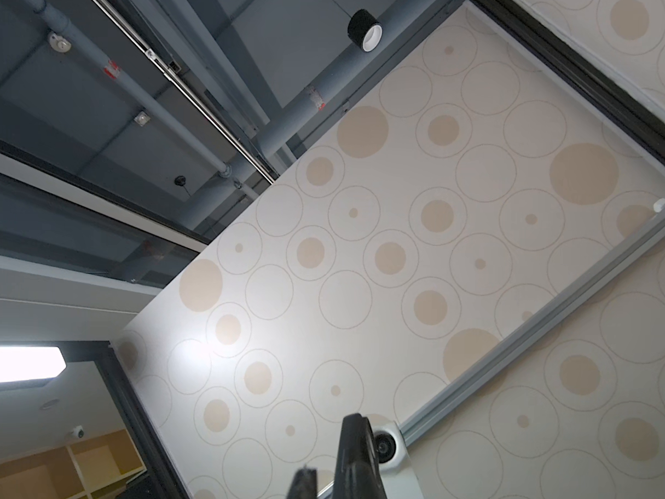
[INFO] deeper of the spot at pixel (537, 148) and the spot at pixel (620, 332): spot at pixel (537, 148)
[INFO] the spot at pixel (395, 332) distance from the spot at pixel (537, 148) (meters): 0.402
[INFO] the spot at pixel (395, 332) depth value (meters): 0.660
